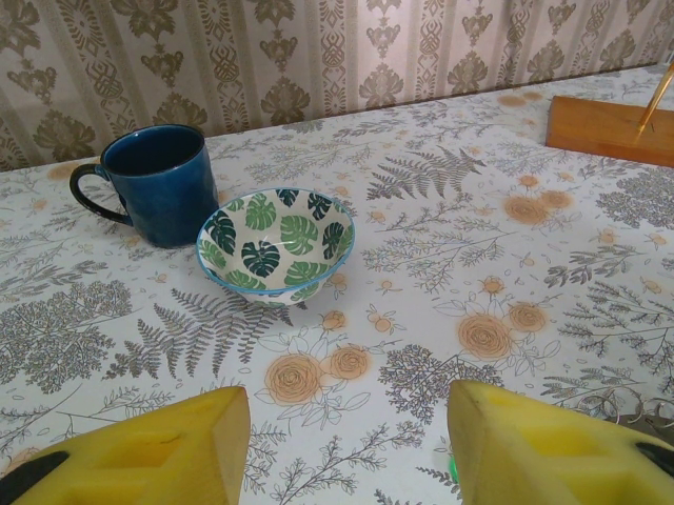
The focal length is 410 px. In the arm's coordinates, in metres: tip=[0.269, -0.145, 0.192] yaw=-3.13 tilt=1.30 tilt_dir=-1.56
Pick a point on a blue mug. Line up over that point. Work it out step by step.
Blue mug: pixel (158, 184)
Where the gripper would land: below the picture
Error right in the picture ≈ -0.151 m
Error up in the picture ≈ 0.242 m
Picture right, in the arm's axes = (cos(yaw), sin(yaw)) = (cos(-3.13), sin(-3.13)) = (-1.000, -0.012)
Picture up, in the arm's axes = (-sin(yaw), cos(yaw)) = (0.012, -1.000)
Move = error right × picture right + error up × picture up = -0.151 × (-1.000, -0.012) + 0.242 × (0.012, -1.000) = (0.154, -0.240) m
Goal = tip + move = (0.269, -0.145) + (0.154, -0.240) = (0.423, -0.385) m
Distance to move = √(0.154² + (-0.240)²) = 0.285 m
Already lined up (within 0.02 m)? 0.285 ≥ 0.02, so no
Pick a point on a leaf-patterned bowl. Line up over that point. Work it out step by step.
Leaf-patterned bowl: pixel (276, 242)
Where the gripper would land: below the picture
Error right in the picture ≈ -0.061 m
Error up in the picture ≈ 0.239 m
Picture right, in the arm's axes = (cos(yaw), sin(yaw)) = (cos(-3.13), sin(-3.13)) = (-1.000, -0.012)
Picture up, in the arm's axes = (-sin(yaw), cos(yaw)) = (0.012, -1.000)
Move = error right × picture right + error up × picture up = -0.061 × (-1.000, -0.012) + 0.239 × (0.012, -1.000) = (0.064, -0.238) m
Goal = tip + move = (0.269, -0.145) + (0.064, -0.238) = (0.333, -0.383) m
Distance to move = √(0.064² + (-0.238)²) = 0.246 m
Already lined up (within 0.02 m)? 0.246 ≥ 0.02, so no
